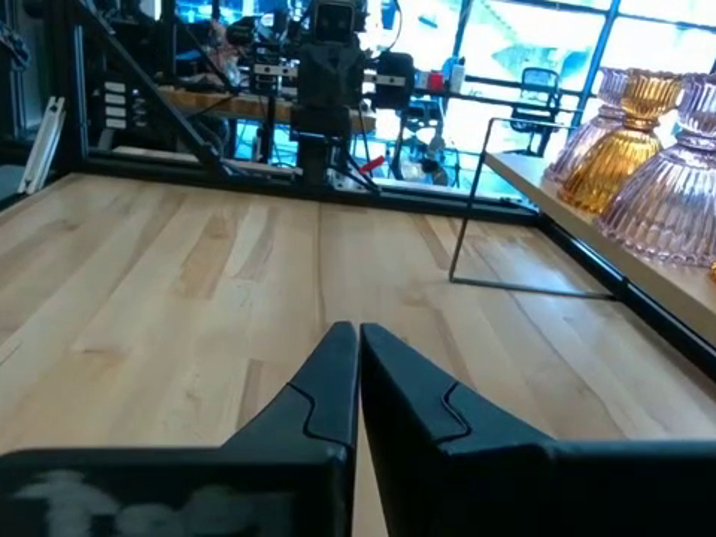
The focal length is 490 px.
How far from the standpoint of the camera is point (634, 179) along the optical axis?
28.7 cm

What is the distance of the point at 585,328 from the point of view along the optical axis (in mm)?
507

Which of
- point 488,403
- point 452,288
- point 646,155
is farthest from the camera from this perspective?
point 452,288

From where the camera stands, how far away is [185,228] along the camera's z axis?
1.885 feet

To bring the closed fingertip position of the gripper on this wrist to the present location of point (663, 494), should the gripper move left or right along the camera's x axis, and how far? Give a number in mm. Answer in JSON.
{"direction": "right", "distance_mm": 20}

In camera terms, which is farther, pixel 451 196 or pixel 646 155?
pixel 451 196

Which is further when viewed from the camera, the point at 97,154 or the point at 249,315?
the point at 97,154

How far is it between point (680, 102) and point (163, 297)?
0.399 m

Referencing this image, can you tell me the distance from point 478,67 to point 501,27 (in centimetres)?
31.5

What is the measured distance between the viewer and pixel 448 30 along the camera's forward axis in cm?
360.3

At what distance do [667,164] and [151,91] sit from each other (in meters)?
0.627

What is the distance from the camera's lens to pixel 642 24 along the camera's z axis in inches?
148.70

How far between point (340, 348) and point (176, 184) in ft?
2.315

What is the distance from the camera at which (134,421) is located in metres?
0.291

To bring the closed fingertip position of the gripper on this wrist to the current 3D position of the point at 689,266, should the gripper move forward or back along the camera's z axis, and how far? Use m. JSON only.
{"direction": "forward", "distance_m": 0.149}

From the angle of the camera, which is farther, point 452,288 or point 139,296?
point 452,288

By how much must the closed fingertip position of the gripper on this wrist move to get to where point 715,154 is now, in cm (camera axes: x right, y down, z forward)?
(18.6, -7.9, 16.0)

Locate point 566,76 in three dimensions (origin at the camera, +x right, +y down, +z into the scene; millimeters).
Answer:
(1601, -1483, 3870)

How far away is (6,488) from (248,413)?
297 mm

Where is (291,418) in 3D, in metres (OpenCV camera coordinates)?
(-0.009, 0.020, 0.064)

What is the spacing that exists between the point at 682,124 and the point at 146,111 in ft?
2.254

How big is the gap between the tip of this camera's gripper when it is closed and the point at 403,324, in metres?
0.348

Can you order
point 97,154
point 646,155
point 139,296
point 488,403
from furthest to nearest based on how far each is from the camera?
1. point 97,154
2. point 139,296
3. point 646,155
4. point 488,403

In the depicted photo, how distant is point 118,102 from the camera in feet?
2.322

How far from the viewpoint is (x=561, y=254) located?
2.333 ft

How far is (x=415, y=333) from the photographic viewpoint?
44.4 cm

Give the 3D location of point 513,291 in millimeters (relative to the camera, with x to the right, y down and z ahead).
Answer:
(175, 26, 564)
